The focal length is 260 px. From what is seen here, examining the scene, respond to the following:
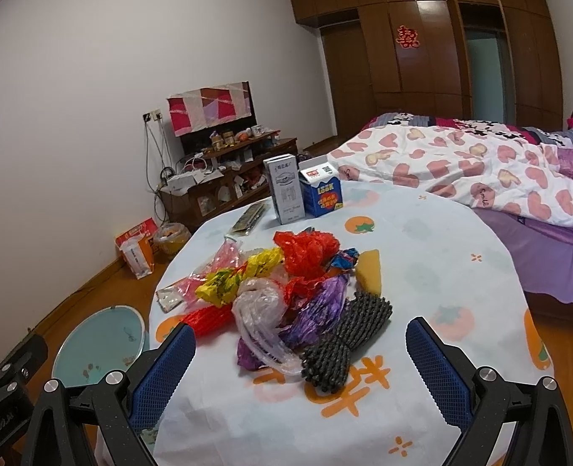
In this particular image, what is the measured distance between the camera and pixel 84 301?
4.858 ft

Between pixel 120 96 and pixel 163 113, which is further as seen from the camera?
pixel 163 113

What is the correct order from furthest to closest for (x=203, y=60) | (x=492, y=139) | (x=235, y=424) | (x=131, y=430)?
(x=203, y=60), (x=492, y=139), (x=235, y=424), (x=131, y=430)

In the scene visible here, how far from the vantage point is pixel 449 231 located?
0.380 m

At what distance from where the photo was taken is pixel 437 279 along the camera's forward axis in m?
0.296

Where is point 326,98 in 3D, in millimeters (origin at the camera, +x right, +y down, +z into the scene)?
(654, -2328, 4025)

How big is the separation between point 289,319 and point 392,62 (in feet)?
12.169

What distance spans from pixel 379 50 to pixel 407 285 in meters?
3.709

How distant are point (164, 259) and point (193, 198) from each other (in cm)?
50.1

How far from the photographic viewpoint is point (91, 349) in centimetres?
37.0

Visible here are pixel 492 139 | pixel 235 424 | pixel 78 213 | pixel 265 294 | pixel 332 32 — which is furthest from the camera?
pixel 332 32

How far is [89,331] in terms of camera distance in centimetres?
37.2

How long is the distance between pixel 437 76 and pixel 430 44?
1.501 feet

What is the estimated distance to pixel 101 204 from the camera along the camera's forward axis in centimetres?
164.7

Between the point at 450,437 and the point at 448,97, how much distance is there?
11.766 ft

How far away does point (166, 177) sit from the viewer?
208.4 cm

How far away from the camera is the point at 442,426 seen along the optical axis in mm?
137

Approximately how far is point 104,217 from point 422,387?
2.184m

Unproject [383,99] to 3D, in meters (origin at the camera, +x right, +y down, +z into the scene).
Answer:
(1.346, -1.912, 3.158)

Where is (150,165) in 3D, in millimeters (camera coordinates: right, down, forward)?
(-1157, -582, 1943)

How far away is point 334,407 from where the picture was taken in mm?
184

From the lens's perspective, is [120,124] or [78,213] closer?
[78,213]

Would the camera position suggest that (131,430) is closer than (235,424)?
Yes
